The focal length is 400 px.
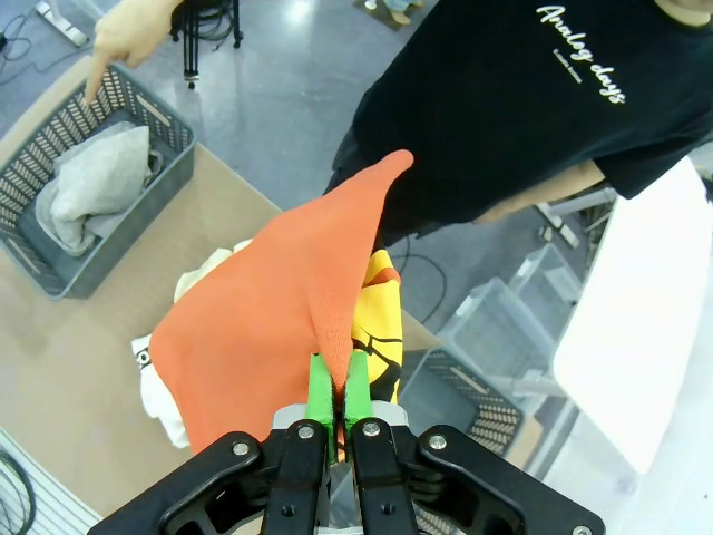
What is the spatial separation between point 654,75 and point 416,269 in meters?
1.402

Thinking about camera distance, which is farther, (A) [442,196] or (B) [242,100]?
(B) [242,100]

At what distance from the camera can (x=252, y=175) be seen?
1522 millimetres

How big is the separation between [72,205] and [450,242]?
1541 mm

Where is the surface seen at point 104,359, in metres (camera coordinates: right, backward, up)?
(-0.385, -0.528, -0.125)

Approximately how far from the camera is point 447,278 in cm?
173.3

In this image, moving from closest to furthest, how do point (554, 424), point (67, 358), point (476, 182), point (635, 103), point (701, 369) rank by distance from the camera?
point (635, 103) → point (67, 358) → point (476, 182) → point (701, 369) → point (554, 424)

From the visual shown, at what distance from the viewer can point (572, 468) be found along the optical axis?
1631mm

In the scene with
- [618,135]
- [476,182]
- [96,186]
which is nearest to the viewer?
[618,135]

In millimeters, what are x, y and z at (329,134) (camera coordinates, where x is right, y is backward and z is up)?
(-115, -1650, 609)

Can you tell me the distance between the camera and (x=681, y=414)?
128.4cm

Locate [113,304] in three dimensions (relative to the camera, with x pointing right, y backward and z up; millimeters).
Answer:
(-373, -543, -42)

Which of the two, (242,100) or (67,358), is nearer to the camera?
(67,358)

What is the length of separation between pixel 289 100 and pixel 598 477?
2186 millimetres

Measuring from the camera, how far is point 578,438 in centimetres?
172.7

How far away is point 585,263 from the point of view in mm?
2040

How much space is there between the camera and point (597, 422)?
81.8 cm

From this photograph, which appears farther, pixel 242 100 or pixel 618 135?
pixel 242 100

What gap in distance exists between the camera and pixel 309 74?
5.459ft

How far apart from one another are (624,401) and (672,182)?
2.643 feet

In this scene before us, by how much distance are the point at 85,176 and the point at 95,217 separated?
0.080m

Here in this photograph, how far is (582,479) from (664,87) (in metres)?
1.841

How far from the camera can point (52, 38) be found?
1286mm
